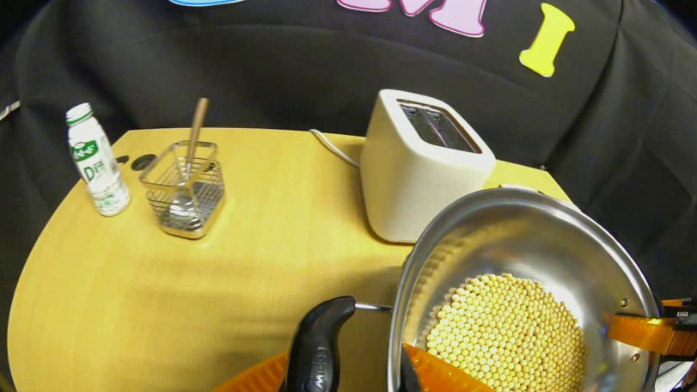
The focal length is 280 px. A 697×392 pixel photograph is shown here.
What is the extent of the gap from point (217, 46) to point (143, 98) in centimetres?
24.4

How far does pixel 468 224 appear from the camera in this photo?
18.6cm

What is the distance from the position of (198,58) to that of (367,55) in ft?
1.302

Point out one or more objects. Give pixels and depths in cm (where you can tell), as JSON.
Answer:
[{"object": "steel pot", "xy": [532, 244], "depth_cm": 20.8}, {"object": "milk bottle", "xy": [96, 160]}, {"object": "wire basket", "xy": [184, 189]}]

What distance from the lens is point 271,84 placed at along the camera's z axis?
0.600 m

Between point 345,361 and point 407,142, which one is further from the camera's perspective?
point 407,142

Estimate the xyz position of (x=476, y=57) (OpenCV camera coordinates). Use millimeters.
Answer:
(320, -419, 577)

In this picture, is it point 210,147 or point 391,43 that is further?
point 391,43

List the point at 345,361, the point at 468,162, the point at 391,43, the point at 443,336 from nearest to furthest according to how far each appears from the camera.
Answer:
the point at 443,336 → the point at 345,361 → the point at 468,162 → the point at 391,43

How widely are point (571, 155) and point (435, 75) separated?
0.633 metres

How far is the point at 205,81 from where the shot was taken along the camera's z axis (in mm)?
554

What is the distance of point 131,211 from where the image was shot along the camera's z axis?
344 mm

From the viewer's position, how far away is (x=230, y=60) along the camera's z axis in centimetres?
53.2

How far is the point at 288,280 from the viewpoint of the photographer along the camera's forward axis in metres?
0.310

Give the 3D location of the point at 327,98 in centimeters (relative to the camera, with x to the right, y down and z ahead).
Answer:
(-5.4, -27.5, 65.0)

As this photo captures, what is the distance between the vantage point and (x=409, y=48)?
0.566 metres

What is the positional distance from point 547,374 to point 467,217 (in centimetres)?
17.0

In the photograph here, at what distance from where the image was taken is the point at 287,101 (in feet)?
2.099
